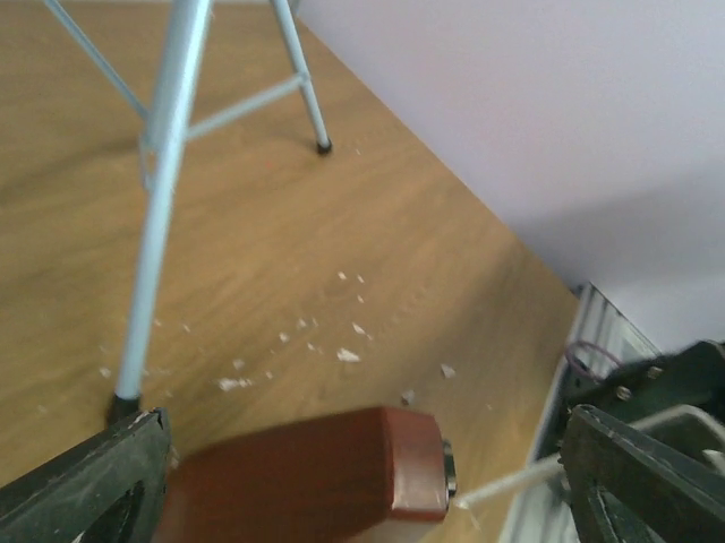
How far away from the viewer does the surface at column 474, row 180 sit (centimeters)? 74.5
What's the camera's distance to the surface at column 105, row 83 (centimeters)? 44.3
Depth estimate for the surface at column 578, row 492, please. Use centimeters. 8.7
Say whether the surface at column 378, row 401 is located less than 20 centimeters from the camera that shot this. No.
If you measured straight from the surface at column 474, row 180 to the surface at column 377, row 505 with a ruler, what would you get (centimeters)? 67.1
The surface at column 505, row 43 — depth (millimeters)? 639
